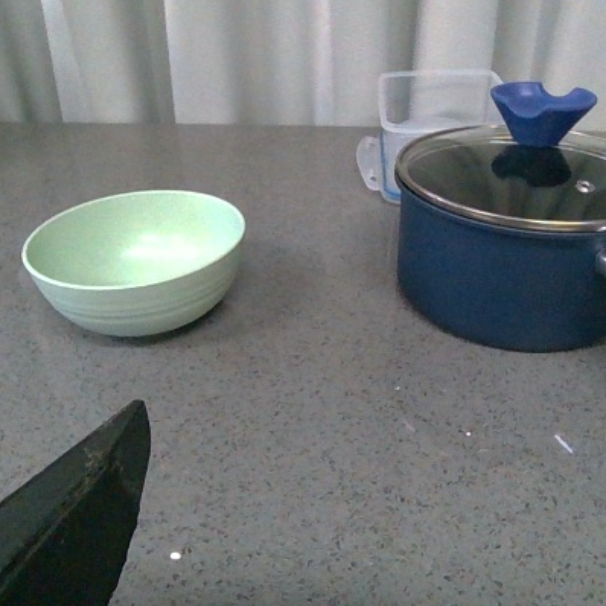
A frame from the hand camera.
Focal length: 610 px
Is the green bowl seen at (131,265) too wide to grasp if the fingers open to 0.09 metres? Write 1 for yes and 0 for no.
1
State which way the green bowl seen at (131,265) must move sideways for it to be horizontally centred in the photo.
right
